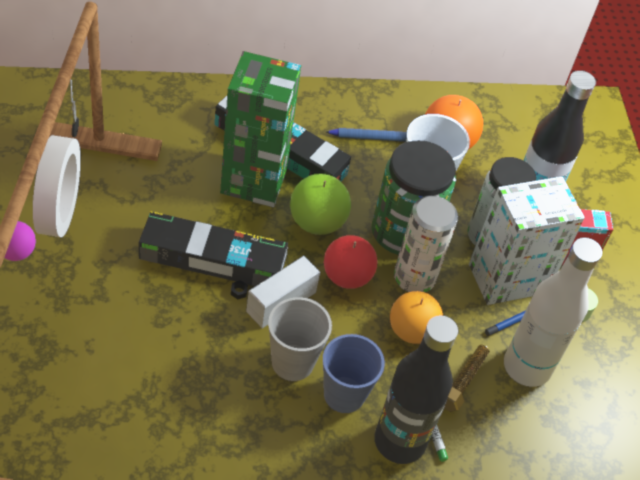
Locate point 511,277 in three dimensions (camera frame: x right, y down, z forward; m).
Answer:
(0.230, 0.045, 1.342)

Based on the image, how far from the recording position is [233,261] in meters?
1.332

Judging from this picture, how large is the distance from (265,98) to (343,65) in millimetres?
568

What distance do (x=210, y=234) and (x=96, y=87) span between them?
23.1 centimetres

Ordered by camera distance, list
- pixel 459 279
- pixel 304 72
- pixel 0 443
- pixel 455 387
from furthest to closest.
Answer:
1. pixel 304 72
2. pixel 459 279
3. pixel 455 387
4. pixel 0 443

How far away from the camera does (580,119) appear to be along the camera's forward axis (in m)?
1.344

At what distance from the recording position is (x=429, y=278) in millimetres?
1350

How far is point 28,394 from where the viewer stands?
1.234 m

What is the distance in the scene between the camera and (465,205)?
4.835 ft

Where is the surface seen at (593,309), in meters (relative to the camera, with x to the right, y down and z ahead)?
(0.334, 0.085, 1.365)

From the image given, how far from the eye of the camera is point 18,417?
47.89 inches

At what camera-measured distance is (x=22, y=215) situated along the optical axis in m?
1.380

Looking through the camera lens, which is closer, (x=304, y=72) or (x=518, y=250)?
(x=518, y=250)

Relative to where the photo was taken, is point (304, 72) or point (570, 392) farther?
point (304, 72)

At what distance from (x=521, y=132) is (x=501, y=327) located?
34.0 cm

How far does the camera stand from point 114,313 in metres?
1.310

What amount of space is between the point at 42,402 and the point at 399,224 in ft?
1.529

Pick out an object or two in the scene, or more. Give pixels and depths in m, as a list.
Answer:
- cup (300, 332): 1.291 m
- jar (407, 186): 1.309 m
